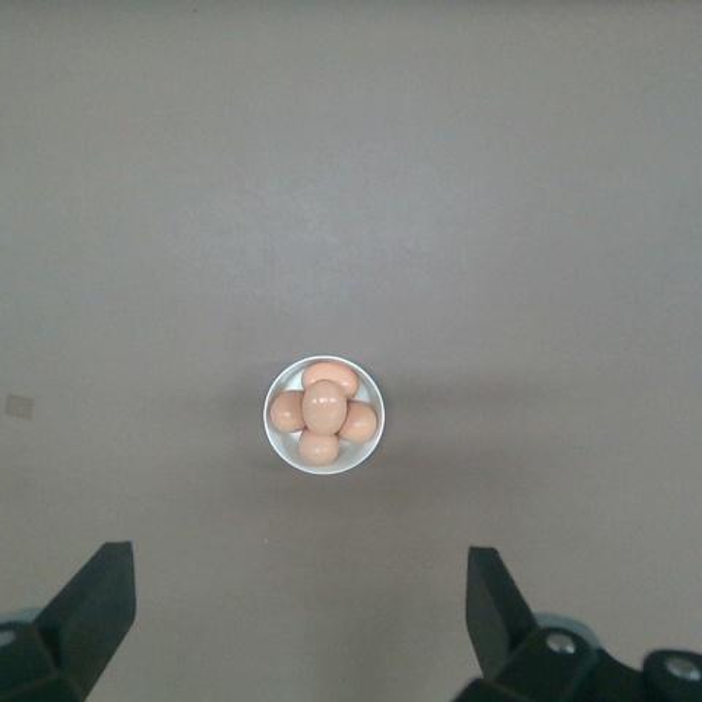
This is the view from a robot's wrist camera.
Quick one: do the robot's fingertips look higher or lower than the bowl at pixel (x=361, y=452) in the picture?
In the picture, the robot's fingertips appear lower than the bowl at pixel (x=361, y=452).
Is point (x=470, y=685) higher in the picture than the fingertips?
No.
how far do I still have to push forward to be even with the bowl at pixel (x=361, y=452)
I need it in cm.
Approximately 39.7 centimetres.
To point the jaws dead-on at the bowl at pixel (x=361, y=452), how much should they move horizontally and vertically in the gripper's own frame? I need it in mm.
It's 34 millimetres to the right and 86 millimetres down in the gripper's frame.
